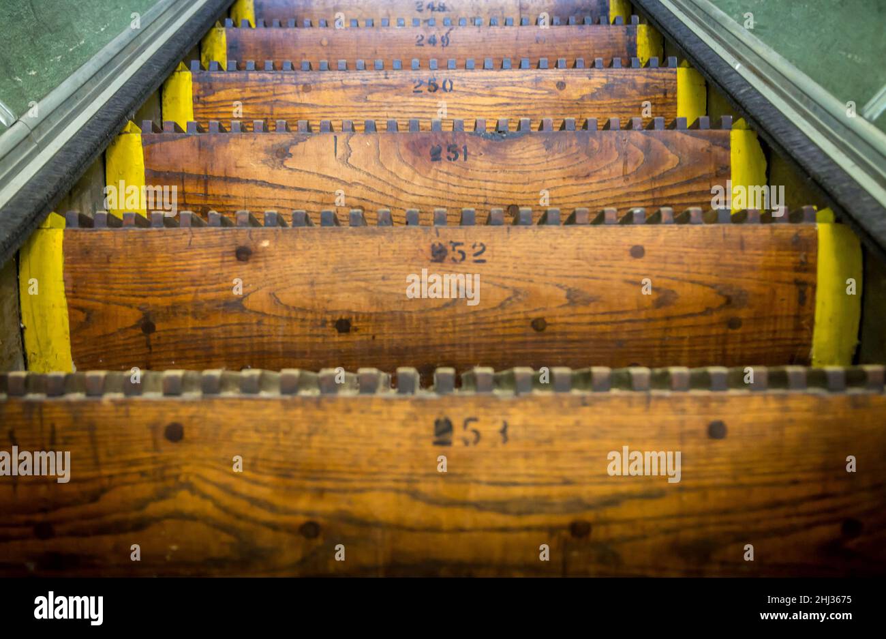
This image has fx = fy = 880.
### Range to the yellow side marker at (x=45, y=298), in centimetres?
roughly 105.3 cm

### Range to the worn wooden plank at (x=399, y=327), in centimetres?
roughly 103.6 cm

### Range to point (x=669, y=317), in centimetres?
roughly 104.0 cm

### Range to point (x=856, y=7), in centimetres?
roughly 138.7 cm

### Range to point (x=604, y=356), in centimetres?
roughly 104.2 cm

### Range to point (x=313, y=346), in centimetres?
roughly 103.6 cm

